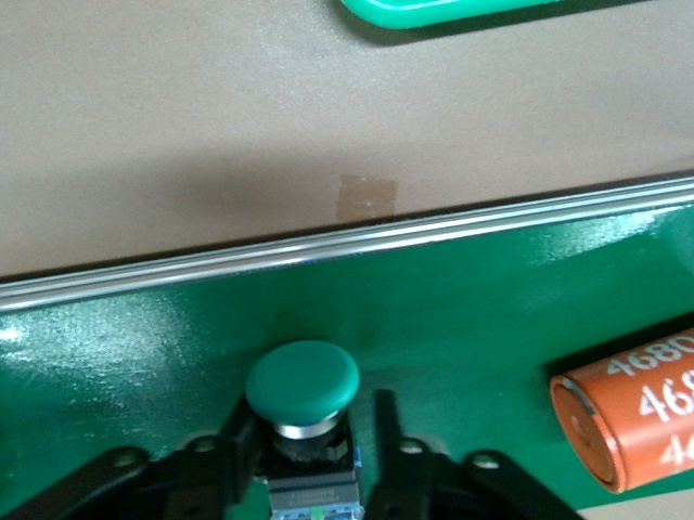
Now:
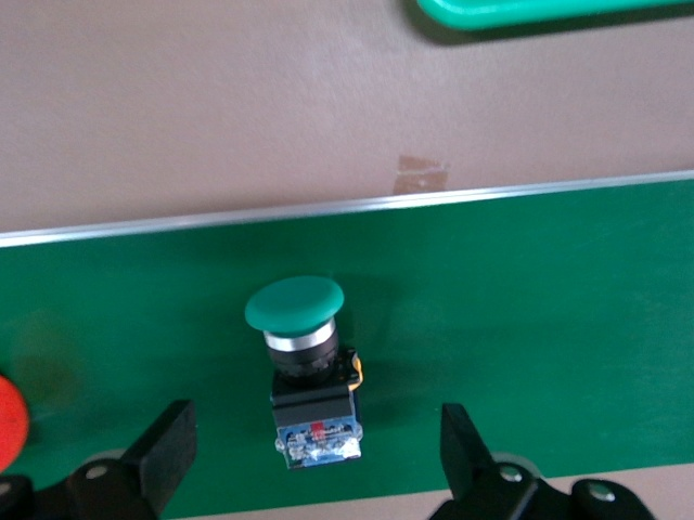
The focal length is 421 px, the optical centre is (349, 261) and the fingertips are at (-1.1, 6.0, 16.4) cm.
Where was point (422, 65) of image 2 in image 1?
[357, 69]
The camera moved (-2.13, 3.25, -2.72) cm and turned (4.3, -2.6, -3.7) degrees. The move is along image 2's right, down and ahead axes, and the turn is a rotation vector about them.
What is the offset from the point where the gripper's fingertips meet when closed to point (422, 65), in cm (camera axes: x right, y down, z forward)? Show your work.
Match in image 1: (357, 69)
Lens distortion: small
Without the rotation = (357, 69) rotated by (-4.3, 2.6, 3.7) degrees = (387, 107)
Shift in y = 107 - 65 = 42 px
Pixels from centre = 107 - 261 = -154 px
Depth = (focal length * move down - pixels from centre * move ahead) / shift = (421 * 3.25 - (-154) * (-2.72)) / 42 = (1368.25 - 418.88) / 42 = 949.37 / 42 = 22.6 cm
Right of the camera = (x - centre x) * depth / focal length = (422 - 349) * 22.6 / 421 = 3.9 cm
Down from the camera = (y - centre y) * depth / focal length = (65 - 261) * 22.6 / 421 = -10.5 cm
Offset = (right, down, depth) - fingertips = (3.9, -10.5, 22.6) - (-1.1, 6.0, 16.4) = (5.0, -16.5, 6.2) cm
Would the fingertips close on that exact spot? no
